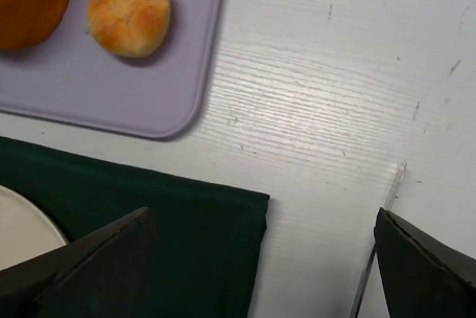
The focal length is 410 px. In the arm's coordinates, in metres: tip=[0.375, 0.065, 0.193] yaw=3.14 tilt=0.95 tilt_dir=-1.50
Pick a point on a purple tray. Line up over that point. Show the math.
Purple tray: pixel (65, 80)
Where the gripper would land: (297, 208)
Gap right in the picture ≈ -0.198 m
Gap up in the picture ≈ 0.107 m
Picture right, in the arm's axes = (cos(yaw), sin(yaw)) = (cos(3.14), sin(3.14)) = (-1.000, 0.002)
Picture up, in the arm's axes = (-sin(yaw), cos(yaw)) = (-0.002, -1.000)
Move = gap right × picture right + gap up × picture up = -0.198 × (-1.000, 0.002) + 0.107 × (-0.002, -1.000) = (0.198, -0.107) m
Target = tip + move = (0.375, 0.065) + (0.198, -0.107) = (0.573, -0.042) m
Distance to move = √(0.198² + (-0.107)²) = 0.225 m
Lined up before the move (within 0.02 m)? 0.225 ≥ 0.02, so no
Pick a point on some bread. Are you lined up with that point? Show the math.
Bread: pixel (129, 8)
Where the gripper would land: (297, 208)
Gap right in the picture ≈ -0.122 m
Gap up in the picture ≈ 0.148 m
Picture right, in the arm's axes = (cos(yaw), sin(yaw)) = (cos(3.14), sin(3.14)) = (-1.000, 0.002)
Picture up, in the arm's axes = (-sin(yaw), cos(yaw)) = (-0.002, -1.000)
Move = gap right × picture right + gap up × picture up = -0.122 × (-1.000, 0.002) + 0.148 × (-0.002, -1.000) = (0.122, -0.148) m
Target = tip + move = (0.375, 0.065) + (0.122, -0.148) = (0.497, -0.083) m
Distance to move = √(0.122² + (-0.148)²) = 0.192 m
Lined up (within 0.02 m)? 0.192 ≥ 0.02, so no
